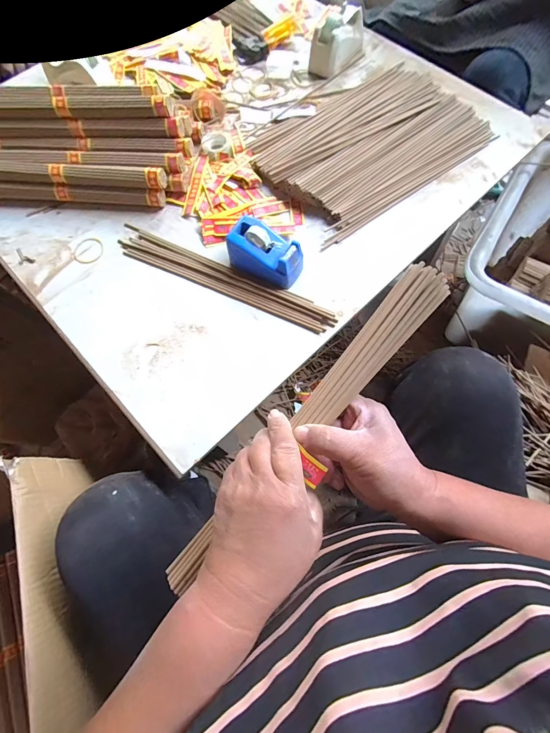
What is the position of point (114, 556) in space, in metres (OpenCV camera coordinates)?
(-0.161, 0.191, 0.329)

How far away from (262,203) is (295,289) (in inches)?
6.05

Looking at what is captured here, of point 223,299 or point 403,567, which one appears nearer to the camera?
point 403,567

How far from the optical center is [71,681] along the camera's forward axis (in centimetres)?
36.2

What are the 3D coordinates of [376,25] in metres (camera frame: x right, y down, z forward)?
(0.204, -0.681, 0.680)

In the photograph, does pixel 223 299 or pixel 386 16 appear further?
pixel 386 16

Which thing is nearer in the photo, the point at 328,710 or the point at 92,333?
the point at 328,710

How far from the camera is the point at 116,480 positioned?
1.277 feet

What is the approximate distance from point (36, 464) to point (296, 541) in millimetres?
409

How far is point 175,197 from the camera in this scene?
0.531m

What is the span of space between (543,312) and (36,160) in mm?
861

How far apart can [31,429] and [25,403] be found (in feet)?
0.224

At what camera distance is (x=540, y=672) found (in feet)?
0.454

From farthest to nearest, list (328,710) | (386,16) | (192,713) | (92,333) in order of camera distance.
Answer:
(386,16)
(92,333)
(192,713)
(328,710)

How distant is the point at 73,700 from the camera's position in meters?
0.355

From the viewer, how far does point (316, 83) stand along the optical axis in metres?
0.611

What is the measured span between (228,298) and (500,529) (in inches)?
15.17

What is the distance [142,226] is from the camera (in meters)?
0.515

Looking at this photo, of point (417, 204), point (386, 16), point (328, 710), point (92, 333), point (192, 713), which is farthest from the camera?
point (386, 16)

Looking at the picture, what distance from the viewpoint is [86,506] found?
0.360 metres

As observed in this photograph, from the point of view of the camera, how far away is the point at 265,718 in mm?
163

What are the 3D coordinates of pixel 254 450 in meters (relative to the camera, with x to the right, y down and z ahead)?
(-0.015, 0.064, 0.248)

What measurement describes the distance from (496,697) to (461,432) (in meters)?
0.284
